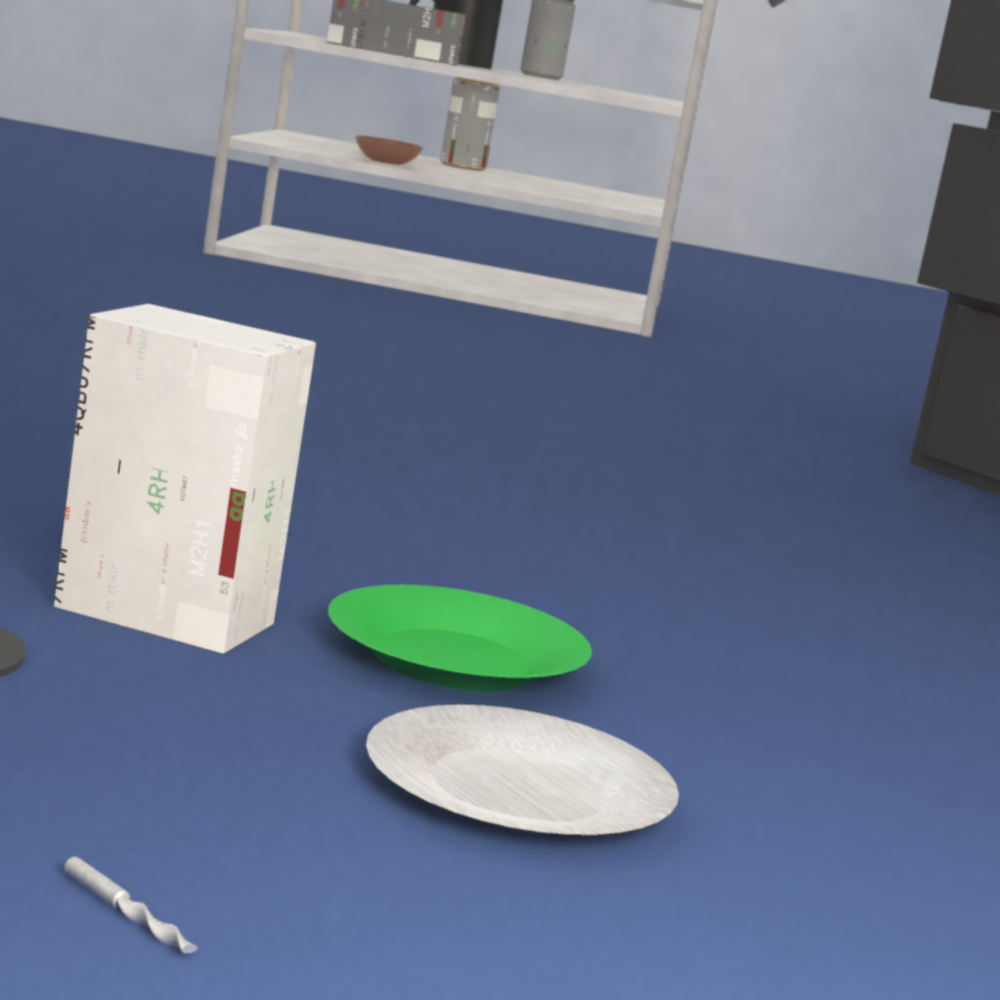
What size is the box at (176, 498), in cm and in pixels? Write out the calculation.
Real size ≈ 17.6 cm
Opposite edges: (156, 635), (204, 317)
Size in pixels = √((204 - 156)² + (635 - 317)²) = 322 px
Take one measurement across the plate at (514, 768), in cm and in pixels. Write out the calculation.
Real size ≈ 14.9 cm
Opposite edges: (367, 739), (676, 801)
Size in pixels = √((676 - 367)² + (801 - 739)²) = 315 px
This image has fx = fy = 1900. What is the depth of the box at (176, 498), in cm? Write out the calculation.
Depth = focal length · real size / size in pixels = 1900 · 17.6 / 322 = 103.9 cm
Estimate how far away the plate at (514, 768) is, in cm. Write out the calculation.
Depth = focal length · real size / size in pixels = 1900 · 14.9 / 315 = 89.9 cm
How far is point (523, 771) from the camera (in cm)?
92.9
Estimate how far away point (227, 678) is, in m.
0.995
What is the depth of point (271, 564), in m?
1.065
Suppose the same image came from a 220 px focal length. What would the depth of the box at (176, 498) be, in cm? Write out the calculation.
Depth = focal length · real size / size in pixels = 220 · 17.6 / 322 = 12.0 cm
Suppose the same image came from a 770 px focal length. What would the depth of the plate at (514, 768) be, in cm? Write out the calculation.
Depth = focal length · real size / size in pixels = 770 · 14.9 / 315 = 36.4 cm
